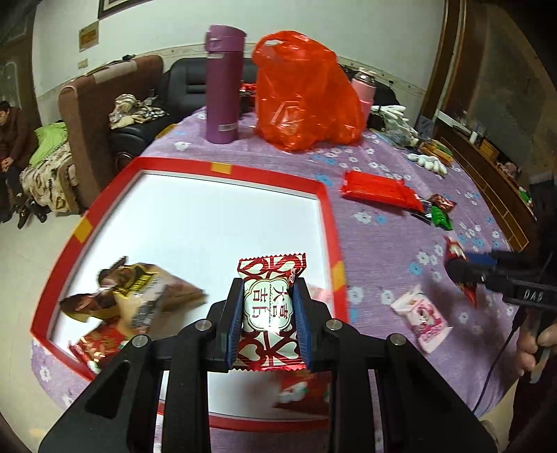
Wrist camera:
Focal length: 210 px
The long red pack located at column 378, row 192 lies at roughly 280 millimetres from the camera.
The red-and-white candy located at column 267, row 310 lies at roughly 104 millimetres from the camera.
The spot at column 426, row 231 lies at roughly 274 millimetres from the camera.
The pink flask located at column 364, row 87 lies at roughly 427 millimetres from the camera.
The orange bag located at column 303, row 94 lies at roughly 328 millimetres from the camera.
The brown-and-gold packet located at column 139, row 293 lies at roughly 116 millimetres from the camera.
